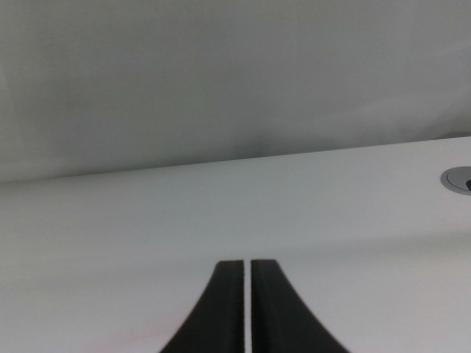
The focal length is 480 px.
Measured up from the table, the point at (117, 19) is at seven inches.
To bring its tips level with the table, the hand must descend seven inches.
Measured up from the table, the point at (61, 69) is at five inches.
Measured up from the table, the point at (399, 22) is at five inches.
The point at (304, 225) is zero inches above the table.
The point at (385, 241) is zero inches above the table.
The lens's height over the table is ten inches.
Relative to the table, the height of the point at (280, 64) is four inches.
